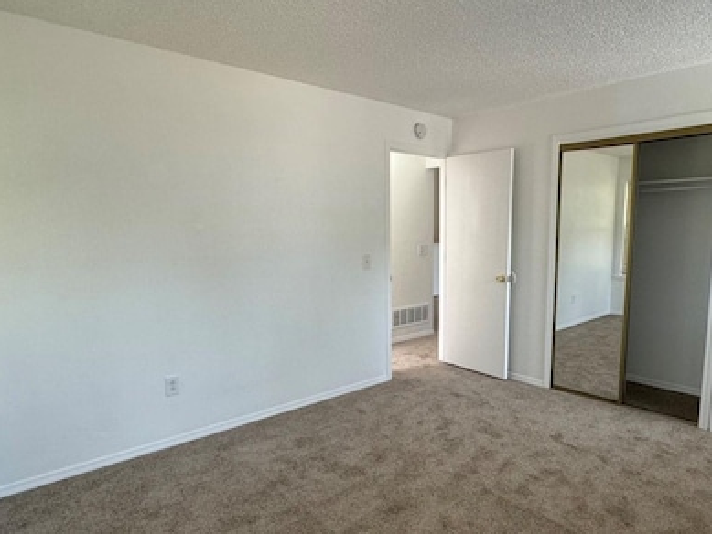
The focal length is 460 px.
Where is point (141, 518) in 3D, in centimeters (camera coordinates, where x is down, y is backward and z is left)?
(123, -231, 101)

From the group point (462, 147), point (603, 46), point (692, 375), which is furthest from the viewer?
point (462, 147)

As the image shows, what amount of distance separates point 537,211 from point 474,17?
188cm

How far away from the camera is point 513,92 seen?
3.51m

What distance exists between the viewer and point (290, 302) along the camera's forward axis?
353 centimetres

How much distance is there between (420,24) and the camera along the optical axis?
241cm

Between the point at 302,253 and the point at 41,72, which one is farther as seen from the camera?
the point at 302,253

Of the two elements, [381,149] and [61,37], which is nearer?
[61,37]

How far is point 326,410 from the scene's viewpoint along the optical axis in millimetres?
3503

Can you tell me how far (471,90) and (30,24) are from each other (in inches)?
104

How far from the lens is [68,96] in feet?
8.90

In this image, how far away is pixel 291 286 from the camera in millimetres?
3534

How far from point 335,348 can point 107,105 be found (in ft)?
7.23

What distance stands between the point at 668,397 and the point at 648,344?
44cm

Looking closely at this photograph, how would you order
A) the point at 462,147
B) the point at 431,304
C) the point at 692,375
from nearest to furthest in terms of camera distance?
1. the point at 692,375
2. the point at 462,147
3. the point at 431,304

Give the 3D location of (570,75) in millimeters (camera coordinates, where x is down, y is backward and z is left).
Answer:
(-1326, -3073, -1513)

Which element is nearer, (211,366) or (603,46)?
(603,46)

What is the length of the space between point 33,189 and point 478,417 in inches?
118

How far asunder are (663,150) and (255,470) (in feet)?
11.6

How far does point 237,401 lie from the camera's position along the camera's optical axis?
3319mm

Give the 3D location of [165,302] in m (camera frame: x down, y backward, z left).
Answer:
(0.24, -3.04, 1.15)

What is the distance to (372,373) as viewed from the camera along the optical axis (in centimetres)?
400

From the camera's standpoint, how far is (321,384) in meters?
3.72
